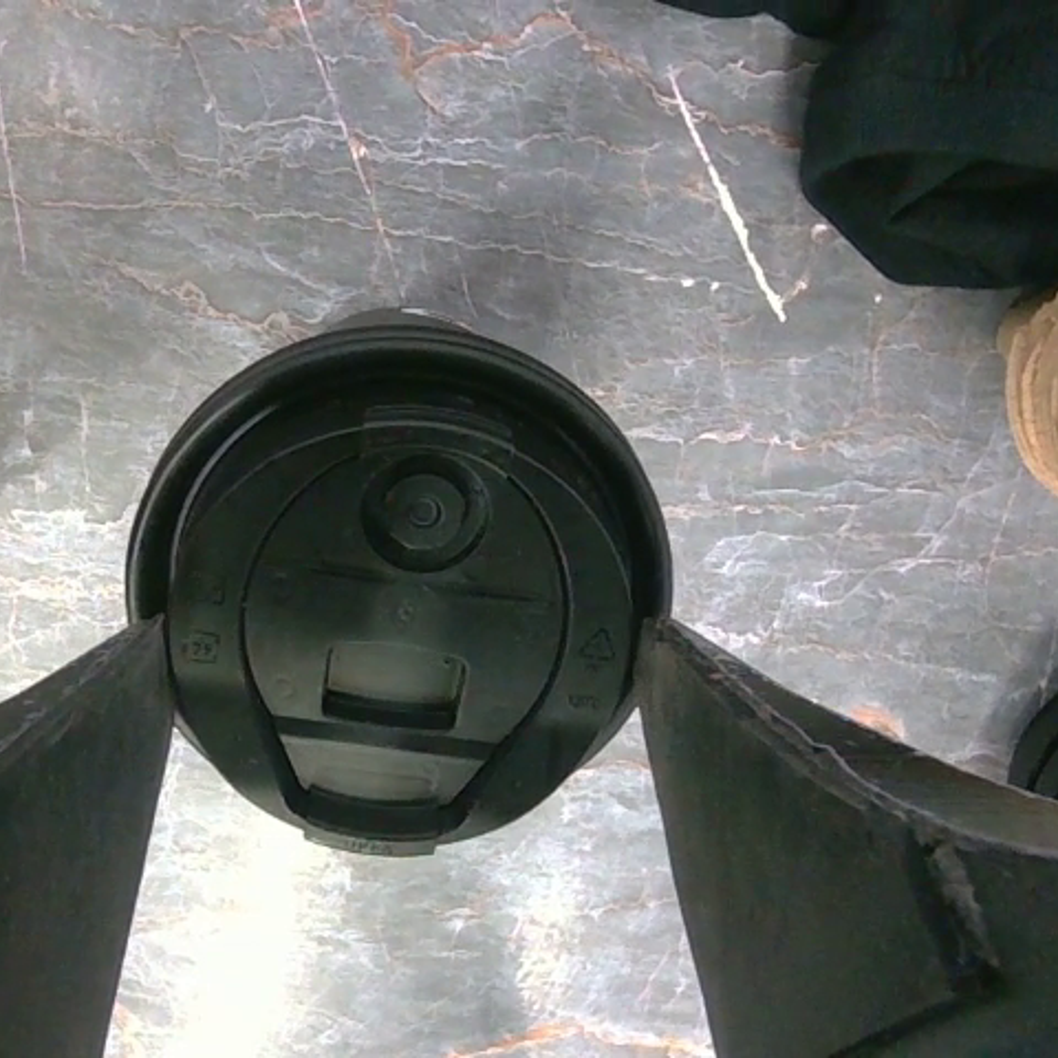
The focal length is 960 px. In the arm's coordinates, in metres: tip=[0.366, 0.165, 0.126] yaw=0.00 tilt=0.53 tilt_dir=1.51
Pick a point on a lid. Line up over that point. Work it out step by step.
Lid: pixel (402, 563)
Where the gripper would land: (404, 637)
Error right in the picture ≈ -0.001 m
Error up in the picture ≈ 0.013 m
Picture right, in the arm's axes = (cos(yaw), sin(yaw)) = (cos(0.00), sin(0.00)) = (1.000, 0.000)
Picture up, in the arm's axes = (-sin(yaw), cos(yaw)) = (0.000, 1.000)
Move = error right * picture right + error up * picture up = -0.001 * (1.000, 0.000) + 0.013 * (0.000, 1.000) = (-0.001, 0.013) m
New position = tip + move = (0.366, 0.165) + (-0.001, 0.013) = (0.365, 0.178) m
Distance to move = sqrt((-0.001)^2 + 0.013^2) = 0.013 m
Lined up before the move (within 0.02 m)? 0.013 < 0.02, so yes
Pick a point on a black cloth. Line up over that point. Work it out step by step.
Black cloth: pixel (999, 109)
Where the gripper would land: (404, 637)
Error right in the picture ≈ 0.122 m
Error up in the picture ≈ 0.081 m
Picture right, in the arm's axes = (cos(yaw), sin(yaw)) = (cos(0.00), sin(0.00)) = (1.000, 0.000)
Picture up, in the arm's axes = (-sin(yaw), cos(yaw)) = (0.000, 1.000)
Move = error right * picture right + error up * picture up = 0.122 * (1.000, 0.000) + 0.081 * (0.000, 1.000) = (0.122, 0.081) m
New position = tip + move = (0.366, 0.165) + (0.122, 0.081) = (0.488, 0.246) m
Distance to move = sqrt(0.122^2 + 0.081^2) = 0.146 m
Lined up before the move (within 0.02 m)? 0.146 >= 0.02, so no
